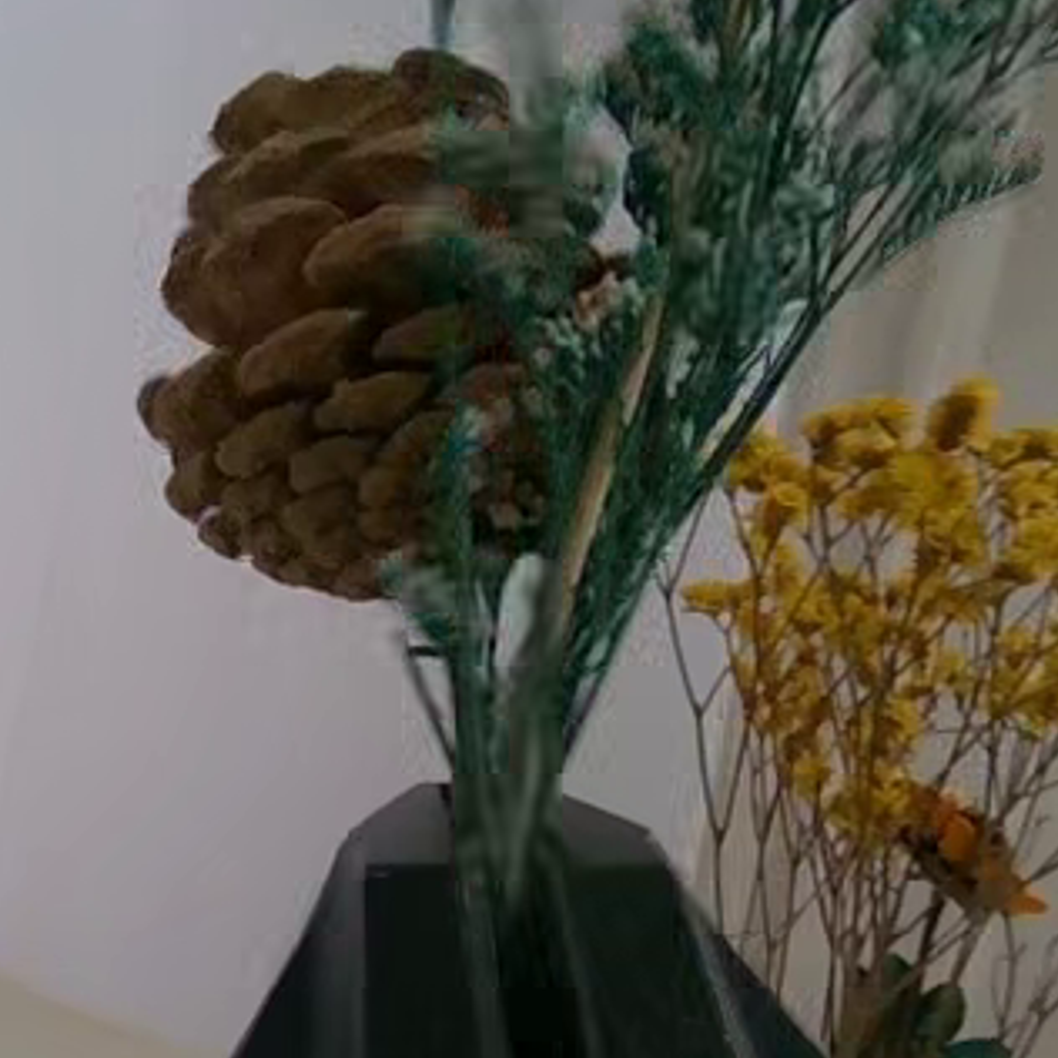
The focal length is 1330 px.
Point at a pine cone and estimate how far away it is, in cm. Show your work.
Pixel: (299, 433)
Endpoints: (271, 574), (420, 53)
Size in pixels = √((420 − 271)² + (574 − 53)²) = 542 px
Actual size ≈ 4.5 cm
Depth = focal length × actual size ÷ size in pixels = 1330 × 4.5 ÷ 542 = 11.0 cm
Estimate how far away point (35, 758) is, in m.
0.93
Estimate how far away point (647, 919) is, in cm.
7.2
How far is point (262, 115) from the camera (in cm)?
11.9
